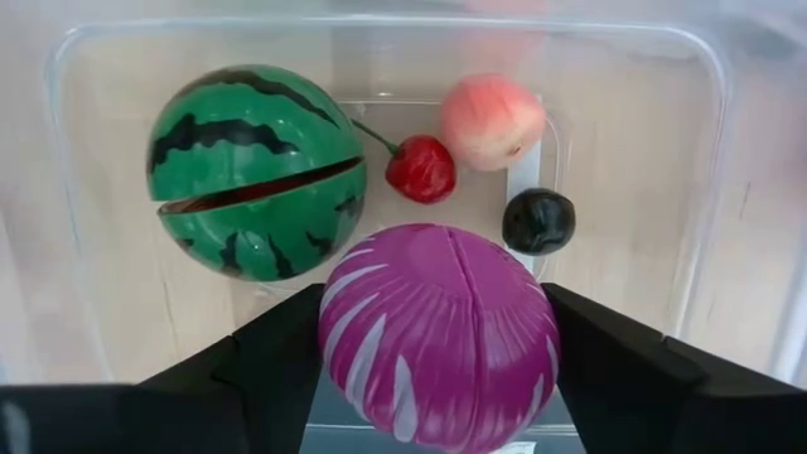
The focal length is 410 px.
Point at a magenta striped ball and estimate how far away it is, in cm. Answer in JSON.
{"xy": [439, 334], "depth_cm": 7.8}
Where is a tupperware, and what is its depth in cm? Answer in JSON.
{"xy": [706, 189], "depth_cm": 15.7}
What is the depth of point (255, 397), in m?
0.064
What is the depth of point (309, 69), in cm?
14.5
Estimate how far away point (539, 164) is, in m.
0.154
